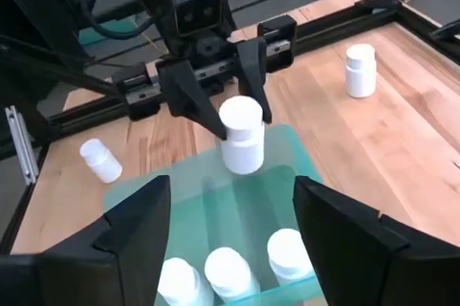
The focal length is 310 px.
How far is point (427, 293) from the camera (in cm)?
5.0
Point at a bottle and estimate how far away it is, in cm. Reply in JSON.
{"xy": [234, 283], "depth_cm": 27.0}
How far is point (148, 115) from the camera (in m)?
0.313
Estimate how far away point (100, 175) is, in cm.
49.8
